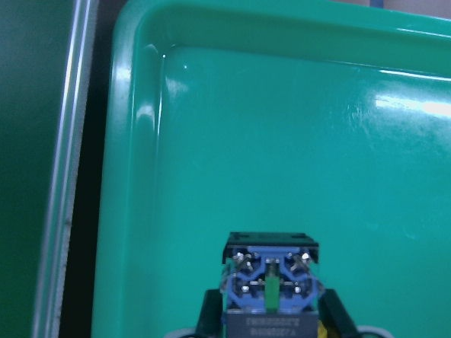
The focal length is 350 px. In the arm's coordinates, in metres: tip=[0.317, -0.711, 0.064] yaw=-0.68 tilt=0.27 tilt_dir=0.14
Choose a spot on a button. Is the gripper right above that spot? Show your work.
Button: at (270, 296)
Spot straight below the gripper: (271, 312)
Offset right in the picture ≈ -0.007 m
Offset up in the picture ≈ 0.014 m
Picture right, in the arm's axes = (cos(yaw), sin(yaw)) = (cos(-0.68), sin(-0.68)) = (0.778, -0.629)
Picture up, in the arm's axes = (-sin(yaw), cos(yaw)) = (0.629, 0.778)
Move = offset right · picture right + offset up · picture up = -0.007 · (0.778, -0.629) + 0.014 · (0.629, 0.778) = (0.003, 0.015) m
Target = tip + move = (0.317, -0.711) + (0.003, 0.015) = (0.320, -0.696) m
Distance to move = √(0.003² + 0.015²) = 0.015 m
Lined up (within 0.02 m)? 0.015 < 0.02, so yes
